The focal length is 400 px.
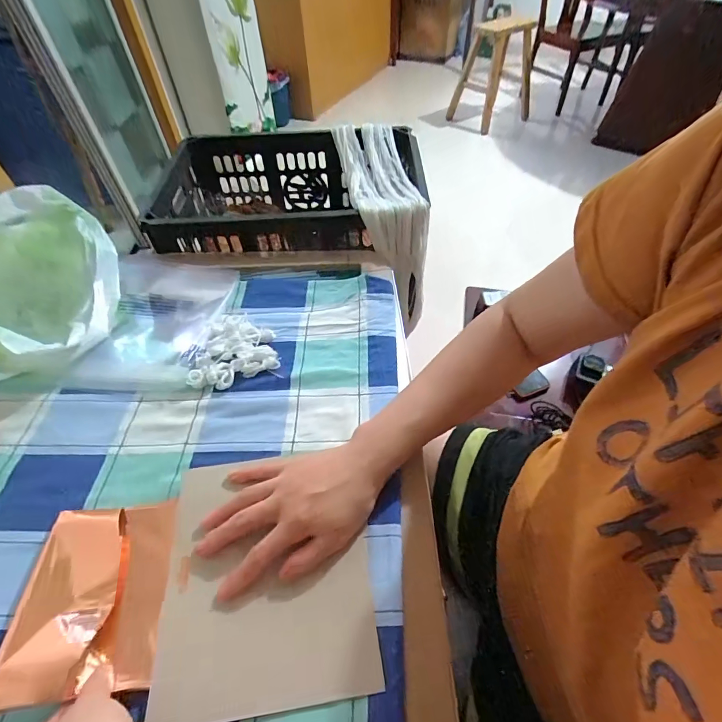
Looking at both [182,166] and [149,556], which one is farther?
[182,166]

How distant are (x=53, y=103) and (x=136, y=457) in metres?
1.918

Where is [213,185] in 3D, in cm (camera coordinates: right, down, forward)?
(-31.2, -37.1, 83.7)

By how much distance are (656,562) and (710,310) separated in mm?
156

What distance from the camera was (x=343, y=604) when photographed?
0.310m

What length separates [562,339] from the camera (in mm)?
355

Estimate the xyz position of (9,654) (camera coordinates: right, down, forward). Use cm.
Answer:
(-24.2, 20.3, 27.3)

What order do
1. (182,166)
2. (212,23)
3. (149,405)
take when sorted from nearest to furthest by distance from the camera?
(149,405) < (182,166) < (212,23)

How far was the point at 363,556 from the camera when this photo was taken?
332 millimetres

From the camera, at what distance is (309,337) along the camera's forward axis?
1.609 ft

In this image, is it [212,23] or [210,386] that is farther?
[212,23]

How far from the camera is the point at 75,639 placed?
282 mm

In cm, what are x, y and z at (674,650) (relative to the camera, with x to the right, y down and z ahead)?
(16.0, 14.8, 20.2)

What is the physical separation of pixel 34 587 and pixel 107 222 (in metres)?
2.345

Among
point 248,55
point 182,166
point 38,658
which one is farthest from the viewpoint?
point 248,55

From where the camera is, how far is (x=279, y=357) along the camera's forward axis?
1.536ft

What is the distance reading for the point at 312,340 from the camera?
48.8 cm

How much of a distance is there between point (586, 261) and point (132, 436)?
1.476ft

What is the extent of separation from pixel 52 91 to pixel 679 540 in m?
2.221

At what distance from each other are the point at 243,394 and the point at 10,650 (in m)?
0.259

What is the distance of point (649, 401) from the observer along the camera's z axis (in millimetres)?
252

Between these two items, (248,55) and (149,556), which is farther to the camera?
(248,55)

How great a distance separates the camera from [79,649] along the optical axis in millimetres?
279
